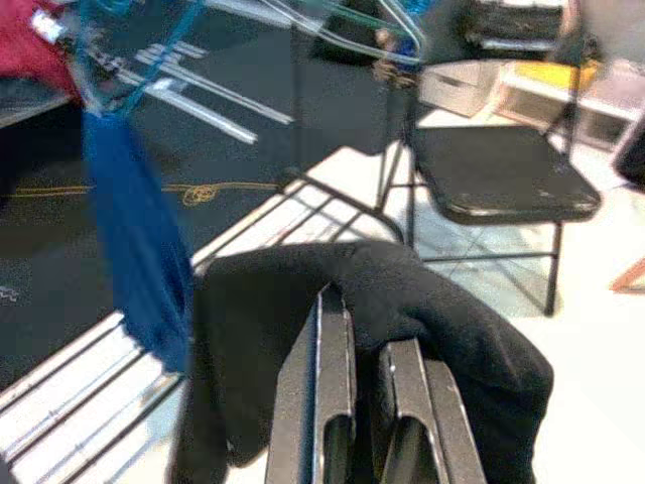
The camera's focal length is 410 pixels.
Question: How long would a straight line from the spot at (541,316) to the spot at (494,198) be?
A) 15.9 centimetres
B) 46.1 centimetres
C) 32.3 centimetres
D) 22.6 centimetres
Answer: B)

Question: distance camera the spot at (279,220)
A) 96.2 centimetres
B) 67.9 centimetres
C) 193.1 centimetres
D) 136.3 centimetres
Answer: D)

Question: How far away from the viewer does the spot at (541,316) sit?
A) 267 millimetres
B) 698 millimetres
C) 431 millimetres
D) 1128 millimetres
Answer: D)

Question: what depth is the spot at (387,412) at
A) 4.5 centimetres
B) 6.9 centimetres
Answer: B)

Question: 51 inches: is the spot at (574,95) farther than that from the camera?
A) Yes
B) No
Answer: B)

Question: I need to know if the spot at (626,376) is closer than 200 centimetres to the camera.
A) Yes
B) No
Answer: A)

